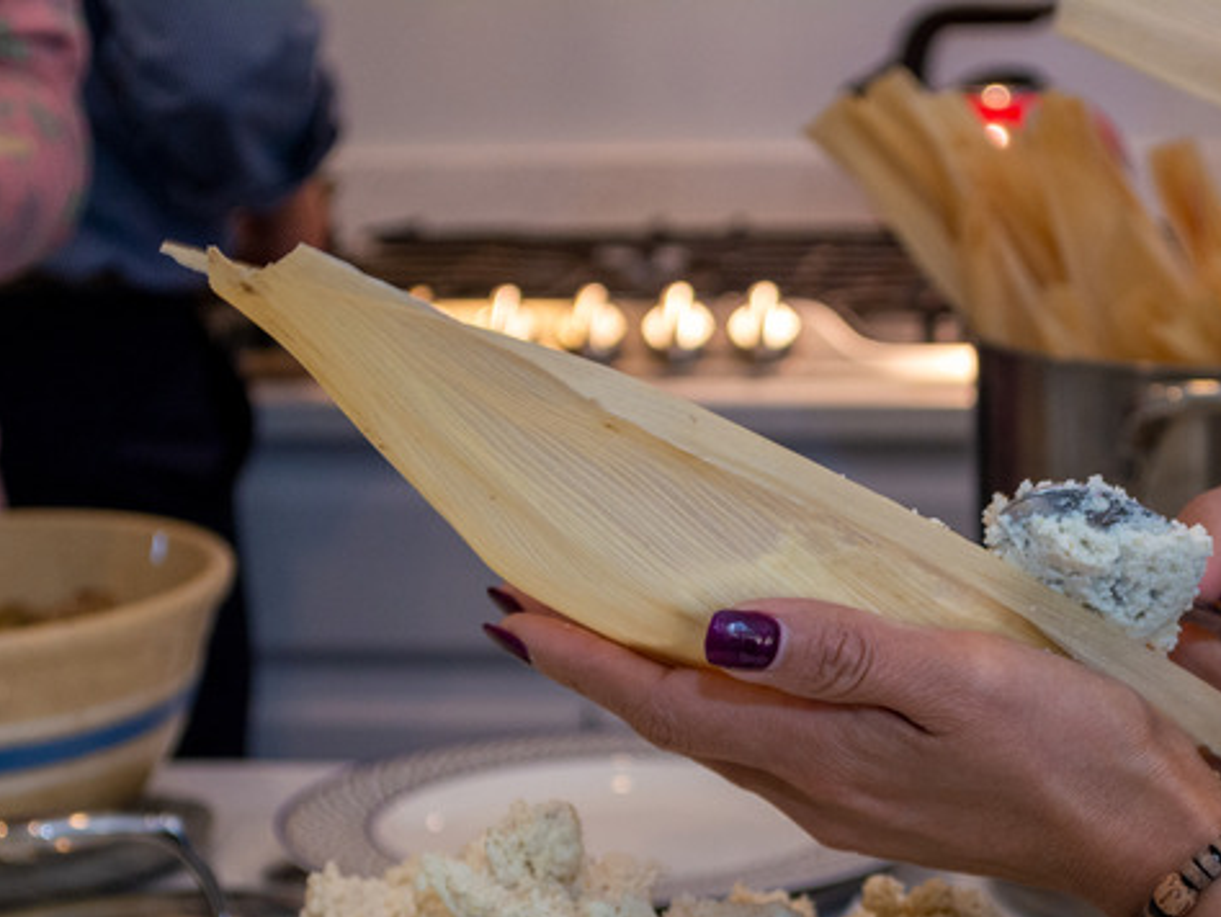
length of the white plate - 224mm
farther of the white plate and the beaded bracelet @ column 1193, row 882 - The white plate
